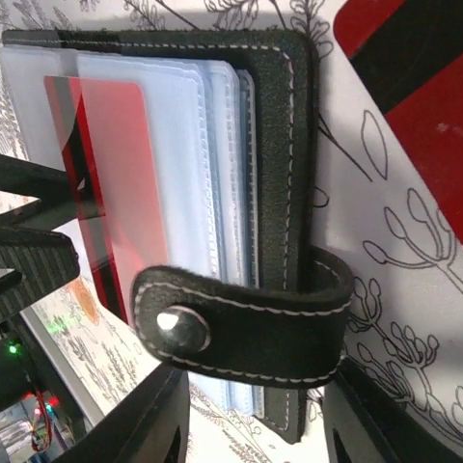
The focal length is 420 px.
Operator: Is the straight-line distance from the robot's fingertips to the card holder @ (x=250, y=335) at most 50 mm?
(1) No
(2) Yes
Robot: (2) Yes
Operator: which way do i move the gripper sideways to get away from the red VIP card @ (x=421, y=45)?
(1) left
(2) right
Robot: (1) left
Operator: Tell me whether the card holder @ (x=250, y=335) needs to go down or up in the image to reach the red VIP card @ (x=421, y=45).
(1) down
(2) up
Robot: (2) up
